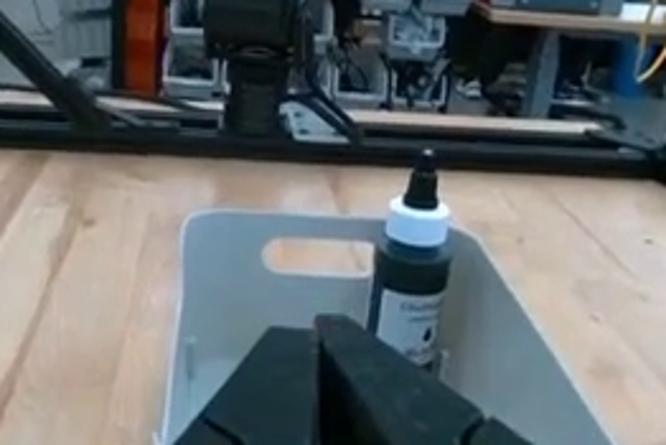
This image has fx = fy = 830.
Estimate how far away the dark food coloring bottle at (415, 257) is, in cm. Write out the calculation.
Real size ≈ 3.3 cm
Opposite edges: (374, 253), (448, 261)
Size in pixels = √((448 - 374)² + (261 - 253)²) = 74 px
Depth = focal length · real size / size in pixels = 830 · 3.3 / 74 = 37.0 cm
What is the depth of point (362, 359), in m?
0.09
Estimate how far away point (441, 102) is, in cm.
220.1
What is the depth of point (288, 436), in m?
0.07
